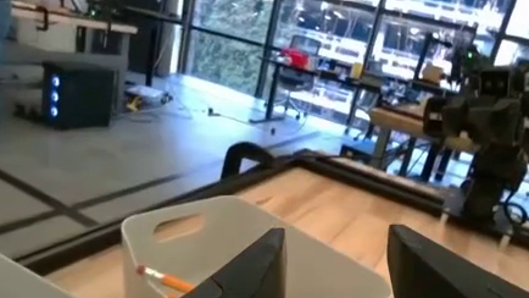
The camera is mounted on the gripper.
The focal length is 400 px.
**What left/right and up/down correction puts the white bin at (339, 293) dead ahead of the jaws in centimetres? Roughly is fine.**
To aim the arm at the white bin at (339, 293), jog it 2 cm to the right and 16 cm down.

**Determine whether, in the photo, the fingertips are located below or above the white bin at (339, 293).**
The fingertips appear above the white bin at (339, 293) in the photo.

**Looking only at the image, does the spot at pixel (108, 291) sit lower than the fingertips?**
Yes.

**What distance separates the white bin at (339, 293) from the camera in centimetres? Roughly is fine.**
Seen from the camera, the white bin at (339, 293) lies at a depth of 35 cm.

